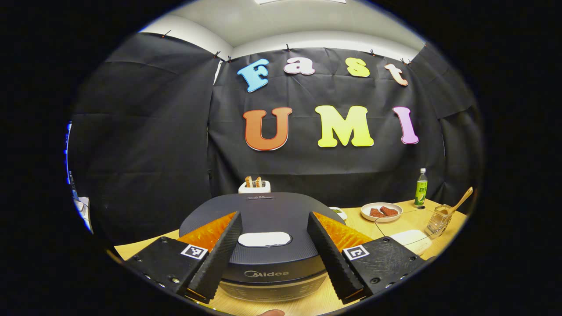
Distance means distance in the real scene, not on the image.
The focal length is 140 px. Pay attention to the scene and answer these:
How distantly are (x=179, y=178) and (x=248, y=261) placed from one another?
798 mm

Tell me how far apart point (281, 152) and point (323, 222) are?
701 mm

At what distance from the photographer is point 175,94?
598 mm

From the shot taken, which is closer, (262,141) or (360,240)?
(360,240)

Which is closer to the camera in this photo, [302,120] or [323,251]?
[323,251]

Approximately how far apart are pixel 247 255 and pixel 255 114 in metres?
0.89

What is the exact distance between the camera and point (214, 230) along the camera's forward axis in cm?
10.3

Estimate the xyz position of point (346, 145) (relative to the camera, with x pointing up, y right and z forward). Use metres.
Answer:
(0.090, 0.384, 0.748)

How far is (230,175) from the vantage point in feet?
2.84

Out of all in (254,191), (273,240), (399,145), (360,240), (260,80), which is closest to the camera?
(360,240)

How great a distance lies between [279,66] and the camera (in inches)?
33.20

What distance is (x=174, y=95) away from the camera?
592 mm

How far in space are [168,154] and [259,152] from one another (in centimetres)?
55.6

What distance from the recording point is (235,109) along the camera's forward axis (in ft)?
2.87

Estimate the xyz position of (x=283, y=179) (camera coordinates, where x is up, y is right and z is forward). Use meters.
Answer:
(-0.132, 0.019, 0.799)

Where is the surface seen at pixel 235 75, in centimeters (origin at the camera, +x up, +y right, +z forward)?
(77.1, -36.8, 89.7)

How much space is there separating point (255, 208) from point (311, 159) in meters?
0.62

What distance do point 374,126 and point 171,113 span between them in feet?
4.08

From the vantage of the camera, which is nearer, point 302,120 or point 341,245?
point 341,245

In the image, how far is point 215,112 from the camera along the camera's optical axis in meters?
0.86

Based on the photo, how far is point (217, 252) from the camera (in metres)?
0.07

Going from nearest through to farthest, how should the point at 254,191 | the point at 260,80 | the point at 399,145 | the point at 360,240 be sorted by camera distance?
1. the point at 360,240
2. the point at 254,191
3. the point at 399,145
4. the point at 260,80

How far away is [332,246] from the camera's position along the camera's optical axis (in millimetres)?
80
